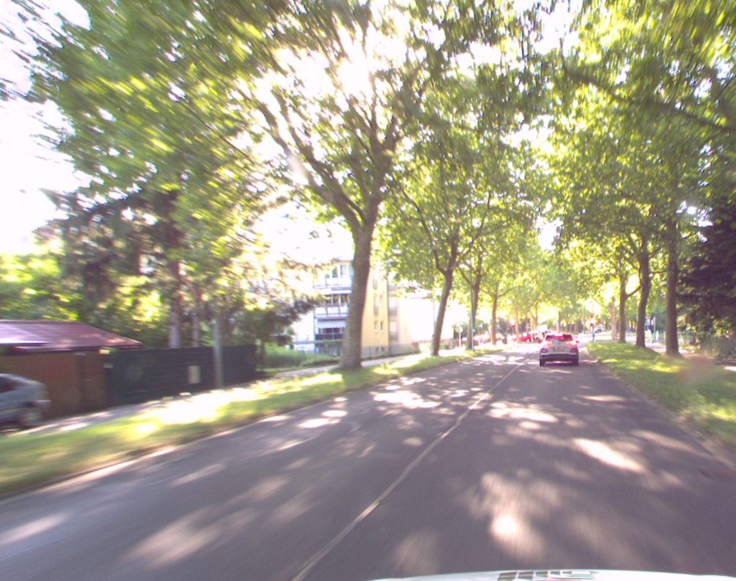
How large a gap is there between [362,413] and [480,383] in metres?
6.63

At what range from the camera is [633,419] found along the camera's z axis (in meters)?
9.61

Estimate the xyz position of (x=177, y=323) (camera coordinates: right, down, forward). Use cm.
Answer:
(-759, 146, 2982)

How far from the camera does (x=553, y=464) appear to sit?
6696 mm

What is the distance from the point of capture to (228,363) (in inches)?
1165

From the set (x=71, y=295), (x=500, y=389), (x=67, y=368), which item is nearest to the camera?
(x=500, y=389)

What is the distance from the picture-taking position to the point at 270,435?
403 inches

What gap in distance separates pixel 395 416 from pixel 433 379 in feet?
30.4

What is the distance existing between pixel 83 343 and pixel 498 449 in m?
21.6

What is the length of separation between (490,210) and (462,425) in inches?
1119

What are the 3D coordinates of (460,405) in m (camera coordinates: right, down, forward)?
(1.98, 2.37, 13.00)

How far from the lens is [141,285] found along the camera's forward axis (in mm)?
31981

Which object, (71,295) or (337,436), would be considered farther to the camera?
(71,295)

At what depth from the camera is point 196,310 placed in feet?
110

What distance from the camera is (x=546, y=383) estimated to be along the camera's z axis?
17454mm

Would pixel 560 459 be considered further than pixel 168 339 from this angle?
No

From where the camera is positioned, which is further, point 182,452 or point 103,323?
point 103,323

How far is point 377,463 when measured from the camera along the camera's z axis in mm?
7400

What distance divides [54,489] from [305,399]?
7.88 meters

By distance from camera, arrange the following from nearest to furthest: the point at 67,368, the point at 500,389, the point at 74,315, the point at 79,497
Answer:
the point at 79,497, the point at 500,389, the point at 67,368, the point at 74,315

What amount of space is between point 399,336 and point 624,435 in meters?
62.0

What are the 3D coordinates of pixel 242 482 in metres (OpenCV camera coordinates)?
(-1.21, 1.99, 6.98)

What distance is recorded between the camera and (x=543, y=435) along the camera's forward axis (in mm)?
8652
